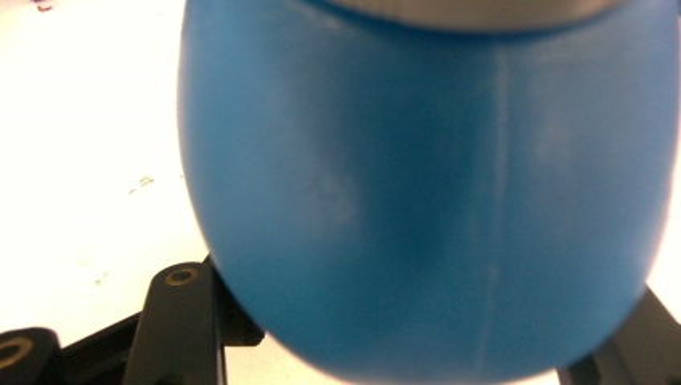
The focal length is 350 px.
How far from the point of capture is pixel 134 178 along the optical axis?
20.8 centimetres

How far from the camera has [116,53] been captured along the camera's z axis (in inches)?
9.81

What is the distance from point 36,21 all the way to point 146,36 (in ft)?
0.287

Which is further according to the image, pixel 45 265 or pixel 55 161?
pixel 55 161

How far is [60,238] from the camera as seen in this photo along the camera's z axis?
0.193 metres

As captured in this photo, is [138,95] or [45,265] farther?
[138,95]

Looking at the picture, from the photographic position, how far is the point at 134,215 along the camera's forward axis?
198 millimetres

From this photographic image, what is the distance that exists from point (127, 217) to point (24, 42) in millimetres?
173

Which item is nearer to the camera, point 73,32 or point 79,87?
point 79,87

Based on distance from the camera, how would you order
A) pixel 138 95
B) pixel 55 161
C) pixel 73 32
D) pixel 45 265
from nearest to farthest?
pixel 45 265
pixel 55 161
pixel 138 95
pixel 73 32

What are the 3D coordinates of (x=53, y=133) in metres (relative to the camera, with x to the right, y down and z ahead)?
(-0.182, -0.038, 0.221)

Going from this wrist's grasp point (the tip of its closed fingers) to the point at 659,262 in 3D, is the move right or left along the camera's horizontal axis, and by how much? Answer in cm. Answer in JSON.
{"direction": "right", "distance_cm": 16.7}

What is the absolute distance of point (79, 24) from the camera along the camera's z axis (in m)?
0.261

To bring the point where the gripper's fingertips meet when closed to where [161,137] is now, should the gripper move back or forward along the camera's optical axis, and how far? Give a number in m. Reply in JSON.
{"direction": "forward", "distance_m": 0.108}

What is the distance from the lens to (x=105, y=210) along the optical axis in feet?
0.654

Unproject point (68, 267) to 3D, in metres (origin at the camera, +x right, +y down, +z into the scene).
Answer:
(-0.146, 0.040, 0.186)

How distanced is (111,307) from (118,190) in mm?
68

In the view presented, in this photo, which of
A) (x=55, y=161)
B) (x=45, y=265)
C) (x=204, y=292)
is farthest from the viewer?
(x=55, y=161)

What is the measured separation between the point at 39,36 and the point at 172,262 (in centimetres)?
21.3

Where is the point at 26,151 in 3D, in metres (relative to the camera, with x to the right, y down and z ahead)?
(-0.194, -0.026, 0.215)

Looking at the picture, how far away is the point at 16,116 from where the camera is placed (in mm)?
226

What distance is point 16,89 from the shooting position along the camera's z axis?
23.5 centimetres

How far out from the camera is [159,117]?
0.742ft

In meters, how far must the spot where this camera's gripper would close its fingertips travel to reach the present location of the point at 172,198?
0.140

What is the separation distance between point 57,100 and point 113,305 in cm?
15.1

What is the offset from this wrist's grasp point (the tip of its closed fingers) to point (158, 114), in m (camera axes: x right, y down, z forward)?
(-0.127, -0.060, 0.115)
